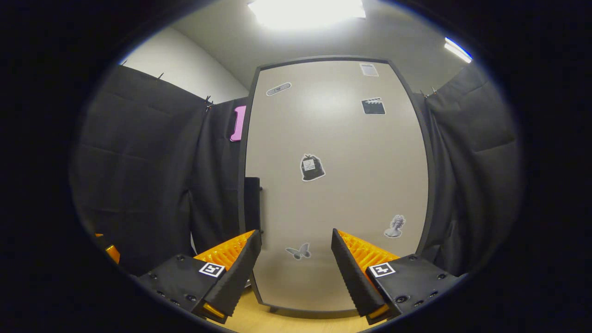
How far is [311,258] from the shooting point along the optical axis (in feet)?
0.808

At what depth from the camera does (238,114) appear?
1.009 m

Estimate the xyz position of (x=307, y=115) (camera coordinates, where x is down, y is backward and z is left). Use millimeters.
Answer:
(-128, -289, -23)

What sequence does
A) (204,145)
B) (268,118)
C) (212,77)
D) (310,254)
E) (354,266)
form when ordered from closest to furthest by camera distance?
(354,266)
(310,254)
(268,118)
(204,145)
(212,77)

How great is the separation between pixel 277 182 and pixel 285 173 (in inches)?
0.97

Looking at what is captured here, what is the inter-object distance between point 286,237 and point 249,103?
1.210 ft

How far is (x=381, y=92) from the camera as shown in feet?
0.833

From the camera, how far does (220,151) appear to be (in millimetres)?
1006

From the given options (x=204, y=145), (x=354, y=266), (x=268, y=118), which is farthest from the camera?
(x=204, y=145)

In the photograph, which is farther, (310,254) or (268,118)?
(268,118)

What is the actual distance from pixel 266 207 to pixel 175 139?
132.0 cm

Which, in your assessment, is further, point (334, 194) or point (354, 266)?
point (334, 194)

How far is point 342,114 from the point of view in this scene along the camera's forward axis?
27.1cm

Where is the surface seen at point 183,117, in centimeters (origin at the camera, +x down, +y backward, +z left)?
(-57.6, -103.0, 109.4)

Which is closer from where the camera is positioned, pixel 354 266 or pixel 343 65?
pixel 354 266

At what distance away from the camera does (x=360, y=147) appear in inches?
10.04

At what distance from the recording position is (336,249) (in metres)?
0.120

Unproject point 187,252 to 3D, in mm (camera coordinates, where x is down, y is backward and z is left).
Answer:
(699, -704, 814)

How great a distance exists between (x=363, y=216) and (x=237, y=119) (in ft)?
3.580

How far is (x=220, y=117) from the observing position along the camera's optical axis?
1.062 metres

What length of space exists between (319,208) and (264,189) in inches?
4.56

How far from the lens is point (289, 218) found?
10.63 inches

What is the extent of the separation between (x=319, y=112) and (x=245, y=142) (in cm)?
17.9
